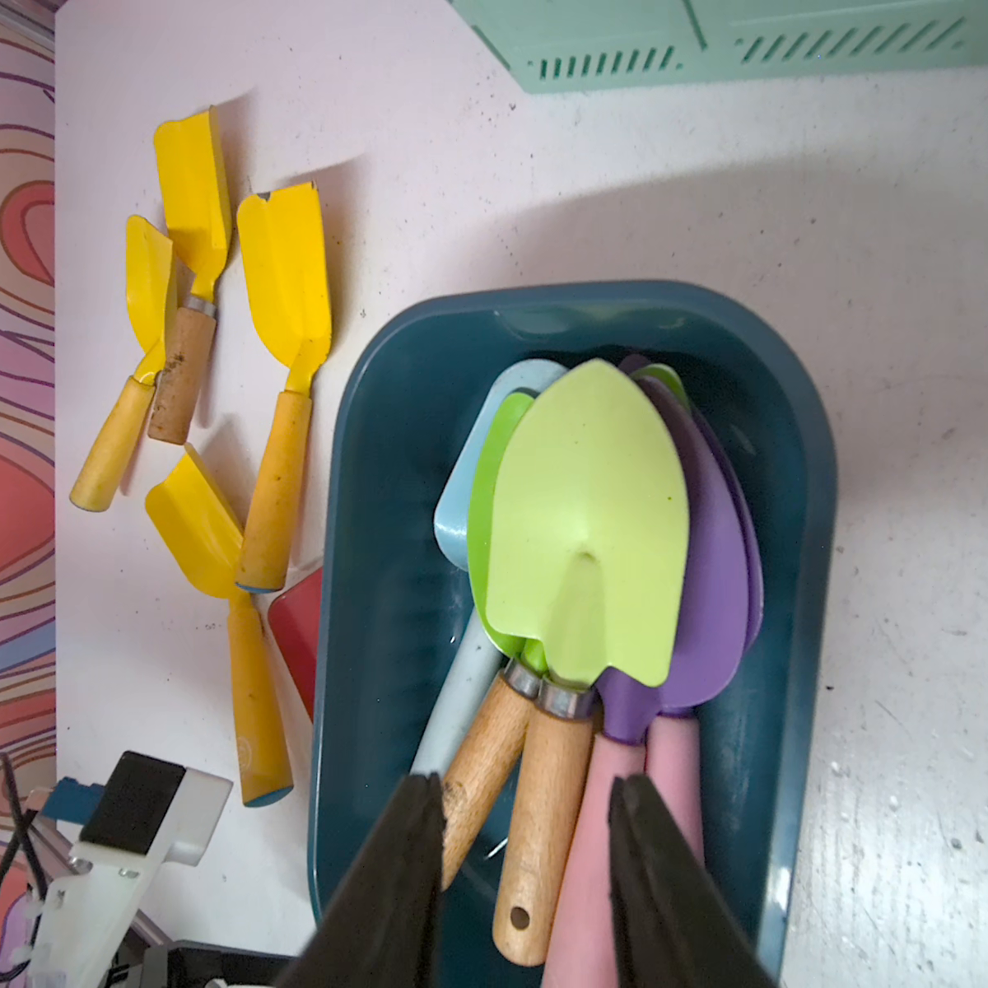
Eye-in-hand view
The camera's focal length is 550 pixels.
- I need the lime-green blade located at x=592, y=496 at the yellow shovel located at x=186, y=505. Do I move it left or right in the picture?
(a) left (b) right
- (a)
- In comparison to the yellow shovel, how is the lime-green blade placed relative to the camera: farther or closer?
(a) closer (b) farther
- (a)
